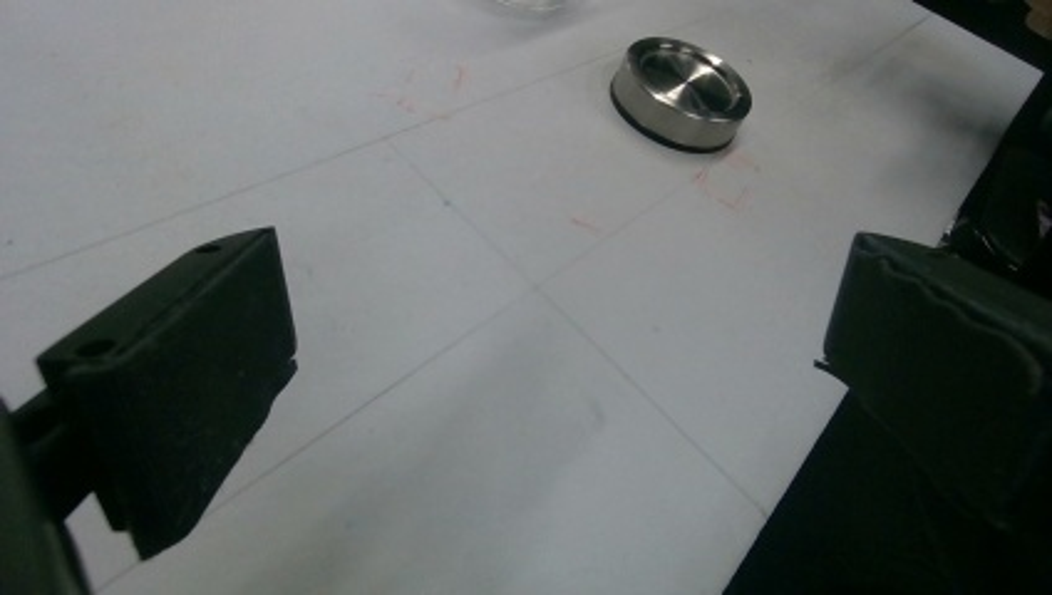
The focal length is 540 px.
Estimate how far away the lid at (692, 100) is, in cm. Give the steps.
True size ≈ 6.7 cm
Edges: (621, 65), (741, 125)
Size in pixels = √((741 - 621)² + (125 - 65)²) = 134 px
Depth = focal length × true size / size in pixels = 540 × 6.7 / 134 = 27.0 cm
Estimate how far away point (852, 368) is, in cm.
8.2
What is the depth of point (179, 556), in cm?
12.1
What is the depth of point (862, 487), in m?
0.18
